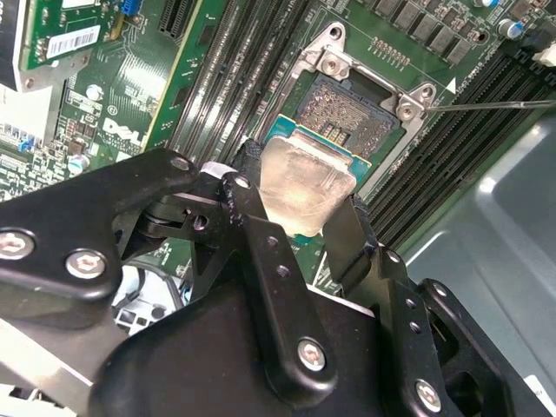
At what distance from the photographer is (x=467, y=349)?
0.094 m

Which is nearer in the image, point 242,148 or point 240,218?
point 240,218

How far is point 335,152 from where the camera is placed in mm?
142

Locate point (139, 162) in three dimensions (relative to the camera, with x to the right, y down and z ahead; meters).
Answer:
(-0.038, -0.012, 0.095)

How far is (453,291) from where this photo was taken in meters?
0.189

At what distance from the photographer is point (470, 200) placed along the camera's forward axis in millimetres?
204

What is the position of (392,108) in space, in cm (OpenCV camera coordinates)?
(6.0, -5.1, 17.7)

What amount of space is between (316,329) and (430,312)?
0.056m

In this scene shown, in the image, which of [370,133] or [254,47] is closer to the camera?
[254,47]

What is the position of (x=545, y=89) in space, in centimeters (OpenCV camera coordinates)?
(13.4, -5.9, 17.0)

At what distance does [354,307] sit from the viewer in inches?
3.62

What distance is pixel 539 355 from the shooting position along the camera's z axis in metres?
0.139

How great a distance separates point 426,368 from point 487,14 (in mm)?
159

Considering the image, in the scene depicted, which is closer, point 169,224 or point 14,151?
point 169,224

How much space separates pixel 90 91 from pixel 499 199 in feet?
0.741

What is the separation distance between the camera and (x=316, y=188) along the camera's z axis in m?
0.147

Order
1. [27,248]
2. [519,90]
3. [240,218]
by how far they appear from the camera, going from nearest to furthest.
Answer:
[27,248], [240,218], [519,90]

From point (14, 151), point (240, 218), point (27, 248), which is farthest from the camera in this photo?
point (14, 151)

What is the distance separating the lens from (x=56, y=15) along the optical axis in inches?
4.08

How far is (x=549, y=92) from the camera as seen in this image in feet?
0.563

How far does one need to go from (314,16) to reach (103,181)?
124mm

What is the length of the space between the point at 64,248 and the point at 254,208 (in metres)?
0.053

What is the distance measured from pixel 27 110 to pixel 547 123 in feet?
0.873
